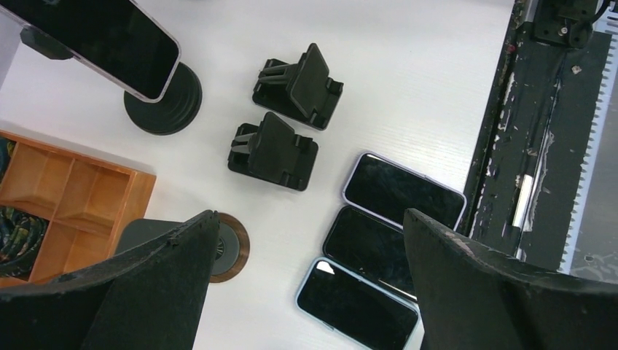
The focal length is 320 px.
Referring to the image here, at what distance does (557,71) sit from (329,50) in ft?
1.020

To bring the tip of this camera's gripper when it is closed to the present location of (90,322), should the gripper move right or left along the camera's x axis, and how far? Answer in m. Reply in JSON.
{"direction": "left", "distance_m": 0.044}

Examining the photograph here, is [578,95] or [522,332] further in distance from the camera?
[578,95]

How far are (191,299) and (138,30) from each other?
285 millimetres

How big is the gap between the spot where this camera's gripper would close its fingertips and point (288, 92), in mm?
224

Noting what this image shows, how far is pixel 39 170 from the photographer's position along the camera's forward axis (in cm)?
45.0

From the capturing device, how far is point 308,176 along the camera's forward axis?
424 millimetres

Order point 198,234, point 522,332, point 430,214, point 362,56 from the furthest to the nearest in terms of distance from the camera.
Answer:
point 362,56, point 430,214, point 198,234, point 522,332

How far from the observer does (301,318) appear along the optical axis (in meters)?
0.410

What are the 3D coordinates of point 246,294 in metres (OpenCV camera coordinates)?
(-0.090, 0.157, 0.419)

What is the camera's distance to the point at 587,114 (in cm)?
41.1

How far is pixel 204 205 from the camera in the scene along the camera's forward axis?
0.437 m

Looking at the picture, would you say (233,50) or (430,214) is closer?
(430,214)

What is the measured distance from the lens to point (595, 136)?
1.338 feet

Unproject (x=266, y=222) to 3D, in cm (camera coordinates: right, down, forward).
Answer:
(-6.5, 6.3, 42.8)

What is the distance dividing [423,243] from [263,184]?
33.5 cm

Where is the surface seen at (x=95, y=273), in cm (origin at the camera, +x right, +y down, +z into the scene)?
(-5.4, 2.4, 7.7)

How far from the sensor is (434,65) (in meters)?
0.437

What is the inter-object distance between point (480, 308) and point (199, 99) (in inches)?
17.64

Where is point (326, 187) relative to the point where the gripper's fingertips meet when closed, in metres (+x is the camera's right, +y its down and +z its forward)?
(0.019, -0.004, 0.278)

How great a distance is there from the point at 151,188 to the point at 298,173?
21.1cm

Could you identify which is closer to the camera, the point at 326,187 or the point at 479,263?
the point at 479,263

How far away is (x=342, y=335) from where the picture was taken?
401mm

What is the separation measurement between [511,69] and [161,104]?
49.0cm

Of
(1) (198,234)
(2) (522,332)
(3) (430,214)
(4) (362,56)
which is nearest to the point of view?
(2) (522,332)

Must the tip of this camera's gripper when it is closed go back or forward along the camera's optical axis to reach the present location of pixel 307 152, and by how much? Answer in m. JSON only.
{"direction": "forward", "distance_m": 0.269}

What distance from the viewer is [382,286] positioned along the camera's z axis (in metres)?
0.399
